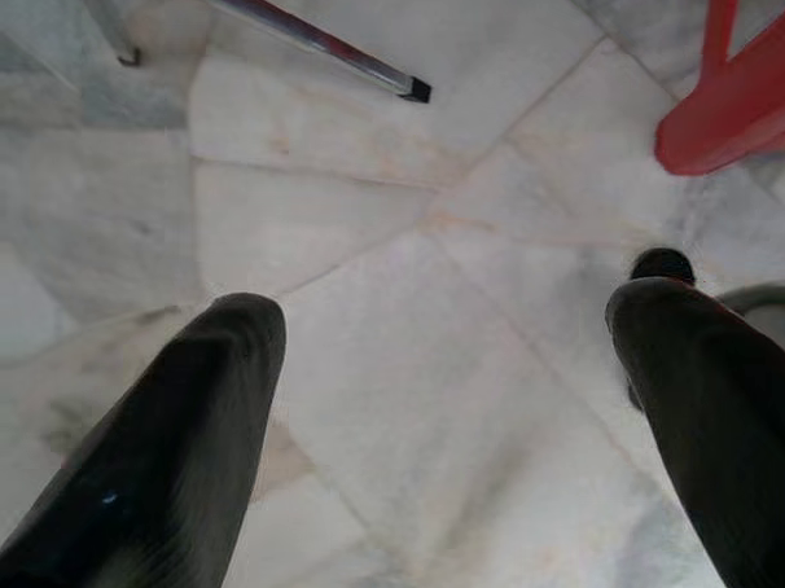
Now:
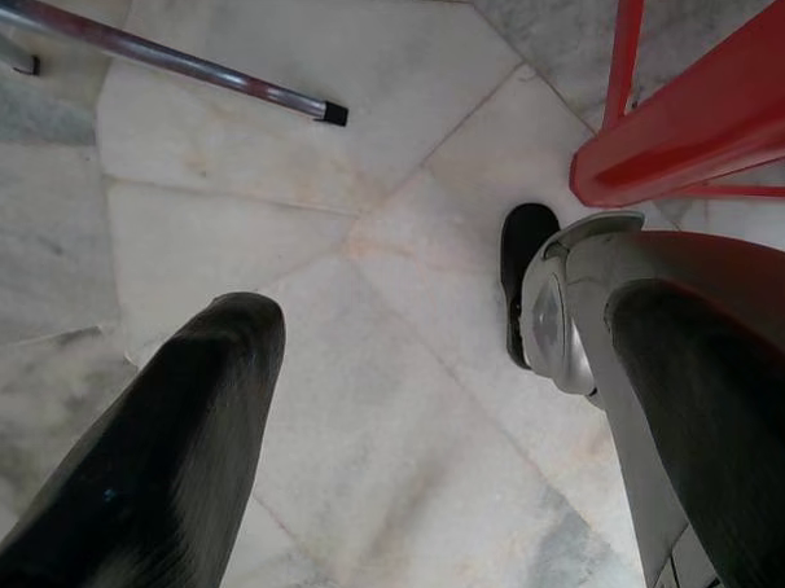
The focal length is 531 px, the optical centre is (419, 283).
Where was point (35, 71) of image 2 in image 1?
[136, 62]
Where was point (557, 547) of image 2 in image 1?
[650, 540]
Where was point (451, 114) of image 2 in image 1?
[532, 89]
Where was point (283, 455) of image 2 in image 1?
[358, 436]
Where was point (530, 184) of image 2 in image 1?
[614, 155]
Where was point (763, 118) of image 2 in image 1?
out of view
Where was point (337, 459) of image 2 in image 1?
[414, 441]
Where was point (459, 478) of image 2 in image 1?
[542, 462]
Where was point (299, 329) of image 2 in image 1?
[378, 306]
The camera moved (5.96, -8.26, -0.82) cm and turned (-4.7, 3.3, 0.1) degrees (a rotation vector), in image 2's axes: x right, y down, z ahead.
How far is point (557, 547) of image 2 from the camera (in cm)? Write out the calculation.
In image 1: (650, 540)
Lens distortion: small
Corrected for the turn = (650, 540) rotated by (4.7, -3.3, -0.1) degrees = (608, 483)
Parallax in y = 483 - 547 = -64 px
Pixels from centre = 483 - 283 = 200 px
Depth = (focal length * move down - pixels from centre * move ahead) / parallax = (531 * (-8.26) - 200 * (-0.82)) / (-64) = (-4386.06 - (-164)) / (-64) = -4222.06 / (-64) = 66.0 cm
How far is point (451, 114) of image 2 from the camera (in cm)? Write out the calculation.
In image 1: (532, 89)
Lens distortion: small
Corrected for the turn = (532, 89) rotated by (4.7, -3.3, -0.1) degrees = (503, 40)
Parallax in y = 40 - 114 = -74 px
Pixels from centre = 40 - 283 = -243 px
Depth = (focal length * move down - pixels from centre * move ahead) / parallax = (531 * (-8.26) - (-243) * (-0.82)) / (-74) = (-4386.06 - 199.26) / (-74) = -4585.32 / (-74) = 62.0 cm
